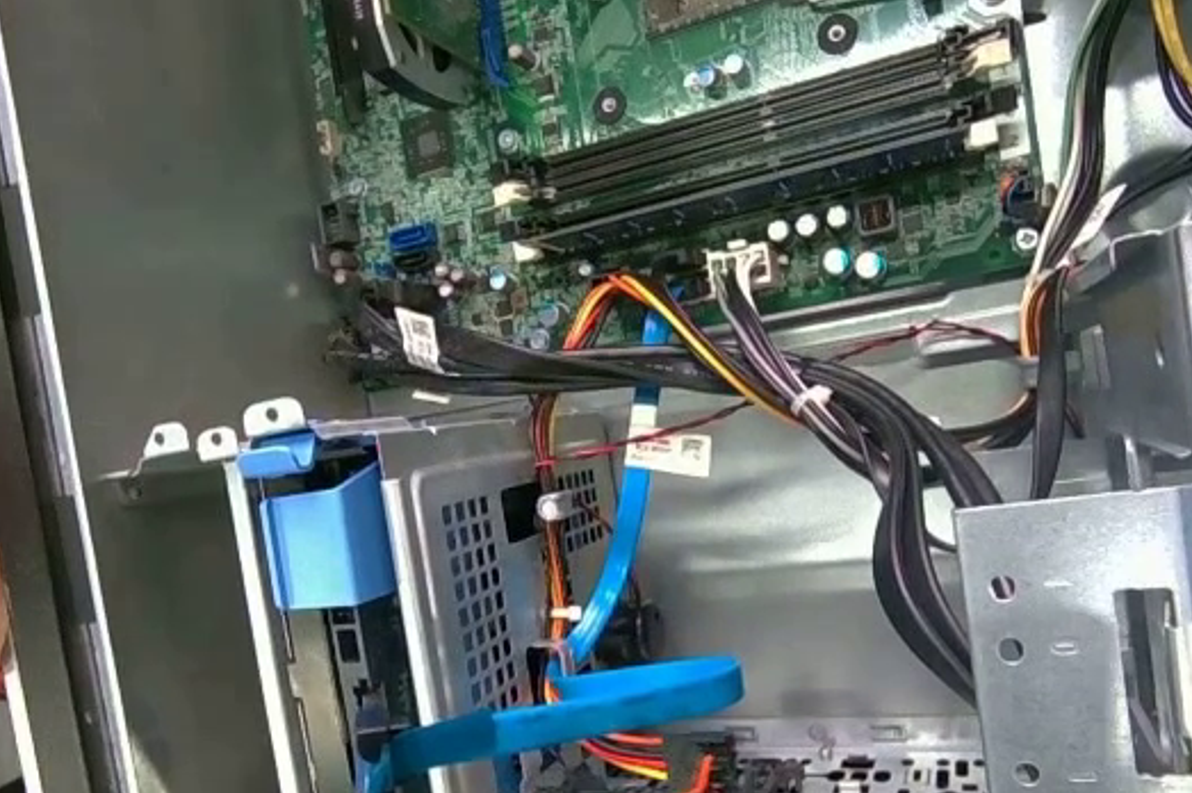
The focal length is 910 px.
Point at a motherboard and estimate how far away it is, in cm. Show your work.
Position in the image: (561, 103)
Opposite edges: (320, 135), (1033, 135)
Span in the image = 1033 − 320 = 713 px
Physical span ≈ 24.7 cm
Distance from the camera = focal length × physical span ÷ span in the image = 910 × 24.7 ÷ 713 = 31.5 cm
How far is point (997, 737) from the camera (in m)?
0.143
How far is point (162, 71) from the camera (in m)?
0.277
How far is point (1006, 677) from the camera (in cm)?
14.2
